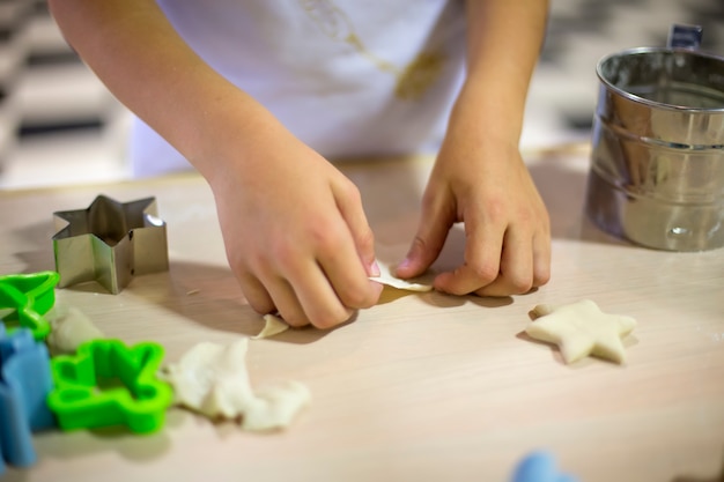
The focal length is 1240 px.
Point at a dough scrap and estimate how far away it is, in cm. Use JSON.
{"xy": [233, 388], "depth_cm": 69.3}
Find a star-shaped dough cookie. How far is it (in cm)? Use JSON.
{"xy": [582, 331], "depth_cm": 74.4}
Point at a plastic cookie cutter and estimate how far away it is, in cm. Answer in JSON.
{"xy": [110, 387], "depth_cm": 70.7}
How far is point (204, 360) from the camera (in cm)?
71.7
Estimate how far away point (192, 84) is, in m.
0.796
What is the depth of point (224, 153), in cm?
76.7
